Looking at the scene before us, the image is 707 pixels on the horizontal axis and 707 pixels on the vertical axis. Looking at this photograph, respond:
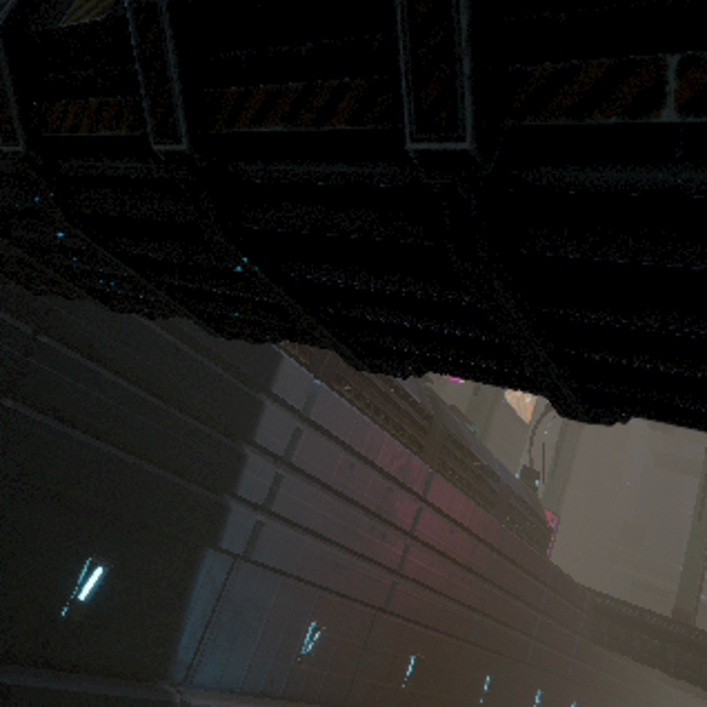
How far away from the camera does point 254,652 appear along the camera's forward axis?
14629 millimetres

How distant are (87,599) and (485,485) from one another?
1568 centimetres

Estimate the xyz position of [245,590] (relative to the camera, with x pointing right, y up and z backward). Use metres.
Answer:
(-2.09, -4.39, -14.06)

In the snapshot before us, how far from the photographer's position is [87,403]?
10.0 metres

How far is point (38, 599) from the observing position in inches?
405

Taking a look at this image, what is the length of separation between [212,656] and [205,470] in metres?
3.77

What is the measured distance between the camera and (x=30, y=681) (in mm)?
10238

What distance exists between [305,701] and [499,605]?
969 centimetres

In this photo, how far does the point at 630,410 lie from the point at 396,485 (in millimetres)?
14777

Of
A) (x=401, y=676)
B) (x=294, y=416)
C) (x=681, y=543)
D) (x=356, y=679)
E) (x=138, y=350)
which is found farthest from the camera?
(x=681, y=543)

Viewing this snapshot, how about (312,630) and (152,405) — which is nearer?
(152,405)

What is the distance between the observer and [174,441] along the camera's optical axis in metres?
11.5

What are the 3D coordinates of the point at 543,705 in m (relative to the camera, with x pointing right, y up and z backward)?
(7.47, -13.82, -31.00)

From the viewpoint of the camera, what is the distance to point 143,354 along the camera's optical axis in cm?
1066

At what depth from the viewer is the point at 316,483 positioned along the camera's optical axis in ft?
49.7

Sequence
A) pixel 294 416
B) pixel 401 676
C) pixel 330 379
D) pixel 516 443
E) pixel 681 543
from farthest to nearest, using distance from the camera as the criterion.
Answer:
pixel 681 543 → pixel 516 443 → pixel 401 676 → pixel 330 379 → pixel 294 416

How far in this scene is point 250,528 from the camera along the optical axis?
13.5 m

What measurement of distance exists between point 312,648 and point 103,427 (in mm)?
8194

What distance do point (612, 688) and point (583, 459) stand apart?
34742mm

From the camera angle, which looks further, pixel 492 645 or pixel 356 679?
pixel 492 645

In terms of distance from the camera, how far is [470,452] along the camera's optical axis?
22.3 meters

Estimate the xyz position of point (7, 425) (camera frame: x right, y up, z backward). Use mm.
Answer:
(-4466, -898, -9091)
